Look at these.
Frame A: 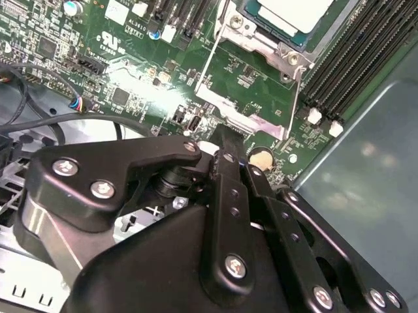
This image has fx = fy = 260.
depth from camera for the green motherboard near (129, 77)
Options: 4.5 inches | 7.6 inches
7.6 inches
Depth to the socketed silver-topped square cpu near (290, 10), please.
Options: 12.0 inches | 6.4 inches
6.4 inches
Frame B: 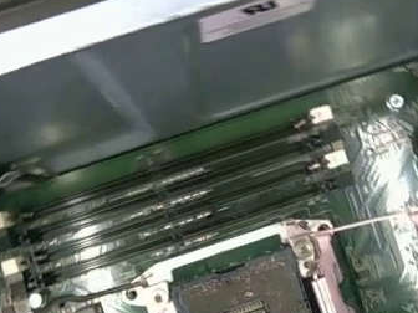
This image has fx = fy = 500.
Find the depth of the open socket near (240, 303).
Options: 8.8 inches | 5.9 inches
8.8 inches
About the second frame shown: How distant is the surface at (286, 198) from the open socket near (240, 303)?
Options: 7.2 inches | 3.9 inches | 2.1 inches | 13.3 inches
2.1 inches
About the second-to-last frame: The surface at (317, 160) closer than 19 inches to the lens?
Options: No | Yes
Yes
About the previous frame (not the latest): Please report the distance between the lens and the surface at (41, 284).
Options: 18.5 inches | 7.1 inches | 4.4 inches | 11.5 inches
7.1 inches
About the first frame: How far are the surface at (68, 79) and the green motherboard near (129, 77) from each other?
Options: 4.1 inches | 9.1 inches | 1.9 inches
1.9 inches
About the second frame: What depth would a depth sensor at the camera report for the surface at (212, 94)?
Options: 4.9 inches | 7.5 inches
7.5 inches
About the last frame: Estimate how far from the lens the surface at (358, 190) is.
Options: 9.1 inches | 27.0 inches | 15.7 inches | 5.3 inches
9.1 inches
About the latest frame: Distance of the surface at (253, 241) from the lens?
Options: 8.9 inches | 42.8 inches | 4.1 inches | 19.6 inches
8.9 inches
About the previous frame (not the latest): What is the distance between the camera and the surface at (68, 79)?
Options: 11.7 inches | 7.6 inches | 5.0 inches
7.6 inches
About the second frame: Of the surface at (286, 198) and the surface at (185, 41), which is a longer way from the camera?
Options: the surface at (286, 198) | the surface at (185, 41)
the surface at (286, 198)
